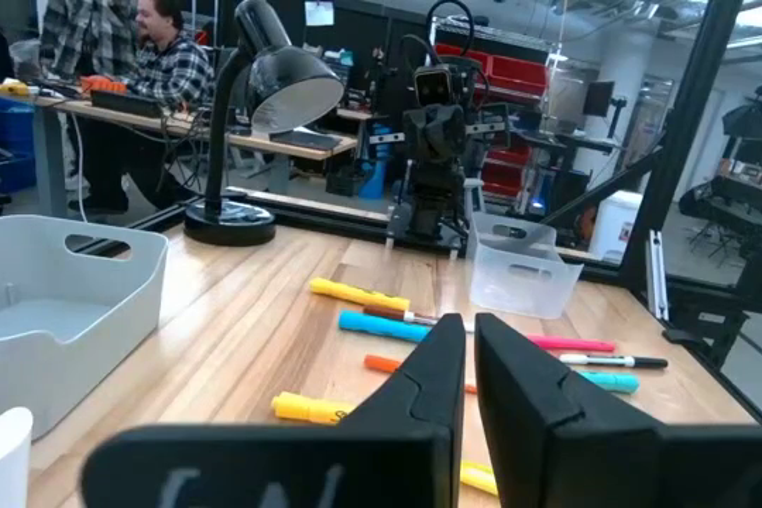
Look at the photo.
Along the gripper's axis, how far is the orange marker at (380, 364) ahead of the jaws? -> The orange marker at (380, 364) is 26.2 centimeters ahead.
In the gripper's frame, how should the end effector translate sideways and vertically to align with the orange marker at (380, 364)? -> The in-plane displacement from the gripper axis to the orange marker at (380, 364) amounts to 5.6 centimeters to the left and 17.8 centimeters down.
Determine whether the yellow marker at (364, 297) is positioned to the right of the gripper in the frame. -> no
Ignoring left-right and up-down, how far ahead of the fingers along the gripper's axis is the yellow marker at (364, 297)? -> 38.5 centimeters.
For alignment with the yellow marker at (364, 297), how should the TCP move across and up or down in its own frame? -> Go 8.7 centimeters to the left and 16.7 centimeters down.
